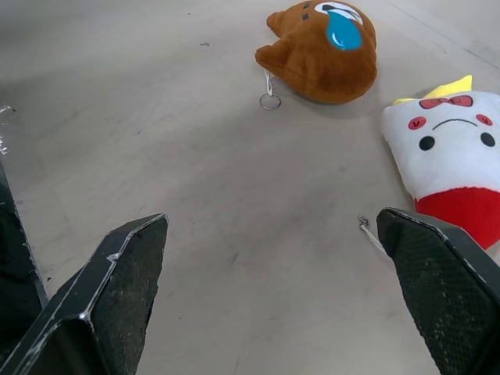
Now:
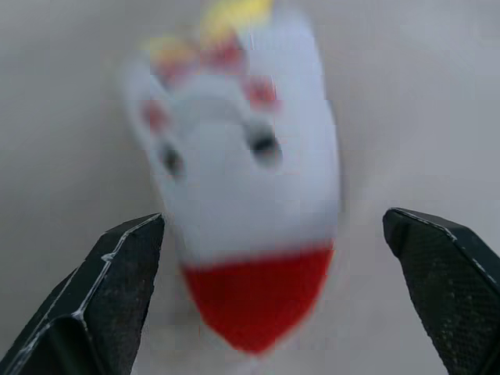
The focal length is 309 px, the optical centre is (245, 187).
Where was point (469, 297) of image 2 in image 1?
on the gripper
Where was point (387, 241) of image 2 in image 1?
on the gripper
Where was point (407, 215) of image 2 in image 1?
on the gripper
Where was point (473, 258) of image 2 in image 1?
on the gripper
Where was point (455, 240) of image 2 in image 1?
on the gripper
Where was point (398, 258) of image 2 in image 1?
on the gripper
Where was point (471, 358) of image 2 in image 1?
on the gripper
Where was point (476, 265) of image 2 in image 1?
on the gripper
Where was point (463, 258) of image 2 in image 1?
on the gripper
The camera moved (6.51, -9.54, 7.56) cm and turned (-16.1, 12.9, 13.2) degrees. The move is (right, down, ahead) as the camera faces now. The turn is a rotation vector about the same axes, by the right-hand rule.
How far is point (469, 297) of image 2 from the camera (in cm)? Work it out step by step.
In image 1: it moves with the camera, so can't triangulate
Depth by eye ≈ 6.4 cm
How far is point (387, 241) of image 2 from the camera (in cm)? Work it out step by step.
In image 1: it moves with the camera, so can't triangulate
Depth by eye ≈ 10.1 cm
